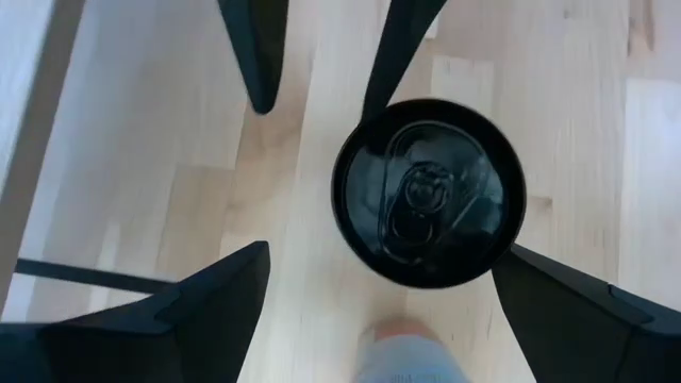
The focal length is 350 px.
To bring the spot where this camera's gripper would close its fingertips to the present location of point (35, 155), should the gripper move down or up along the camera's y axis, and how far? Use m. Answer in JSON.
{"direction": "up", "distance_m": 0.033}

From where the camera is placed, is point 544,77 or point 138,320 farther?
point 544,77

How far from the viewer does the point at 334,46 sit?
27.0 centimetres

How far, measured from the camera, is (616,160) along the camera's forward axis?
9.41 inches

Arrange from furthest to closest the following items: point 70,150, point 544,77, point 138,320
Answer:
point 70,150 > point 544,77 > point 138,320

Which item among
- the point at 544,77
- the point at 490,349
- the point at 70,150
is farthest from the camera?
the point at 70,150

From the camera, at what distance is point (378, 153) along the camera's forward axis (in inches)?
4.15

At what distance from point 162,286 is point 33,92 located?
0.176 meters

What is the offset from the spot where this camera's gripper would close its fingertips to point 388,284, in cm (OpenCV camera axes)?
(2.2, 4.4, 13.2)

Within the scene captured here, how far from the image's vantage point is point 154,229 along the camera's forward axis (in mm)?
264

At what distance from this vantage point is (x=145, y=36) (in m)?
0.287

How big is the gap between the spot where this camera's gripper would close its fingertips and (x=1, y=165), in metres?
0.128

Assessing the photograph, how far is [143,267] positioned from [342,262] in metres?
0.152

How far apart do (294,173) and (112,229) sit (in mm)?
150

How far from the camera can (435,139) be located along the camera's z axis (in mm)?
105

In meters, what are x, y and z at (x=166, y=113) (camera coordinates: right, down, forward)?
(-0.143, -0.066, 0.276)

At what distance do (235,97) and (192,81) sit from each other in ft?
0.133

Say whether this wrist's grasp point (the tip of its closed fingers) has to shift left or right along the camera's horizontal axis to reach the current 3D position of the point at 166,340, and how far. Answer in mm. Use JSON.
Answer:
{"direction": "left", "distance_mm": 40}

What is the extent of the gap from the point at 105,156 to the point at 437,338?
29.0 cm

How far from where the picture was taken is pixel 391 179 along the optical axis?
105 millimetres

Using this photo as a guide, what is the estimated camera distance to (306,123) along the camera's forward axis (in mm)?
264

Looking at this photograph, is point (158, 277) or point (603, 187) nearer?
point (603, 187)

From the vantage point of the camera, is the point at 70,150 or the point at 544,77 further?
the point at 70,150

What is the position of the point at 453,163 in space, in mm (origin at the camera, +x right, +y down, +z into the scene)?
(33, -10, 104)

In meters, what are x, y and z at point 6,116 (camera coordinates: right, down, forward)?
(-0.116, -0.027, 0.118)

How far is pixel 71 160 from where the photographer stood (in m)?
0.278
